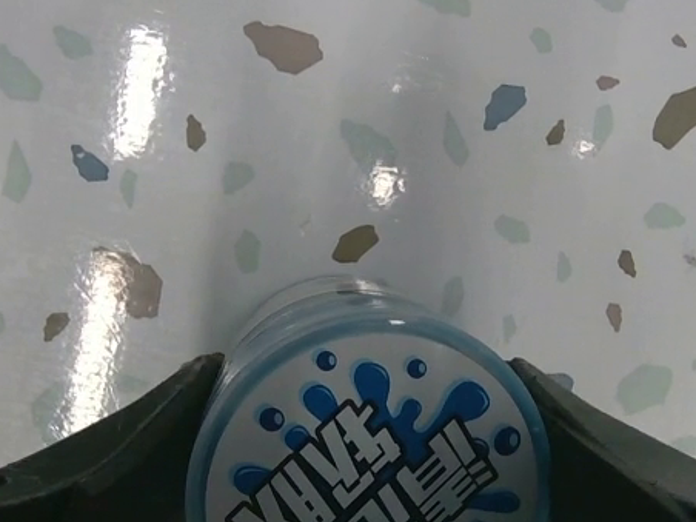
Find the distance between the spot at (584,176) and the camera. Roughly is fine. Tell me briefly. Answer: 18 cm from the camera.
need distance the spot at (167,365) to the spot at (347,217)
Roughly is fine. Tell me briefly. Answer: Straight line: 6 cm.
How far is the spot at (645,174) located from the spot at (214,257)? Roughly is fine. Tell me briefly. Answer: About 13 cm.
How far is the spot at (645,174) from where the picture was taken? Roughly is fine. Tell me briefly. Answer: Its depth is about 18 cm.
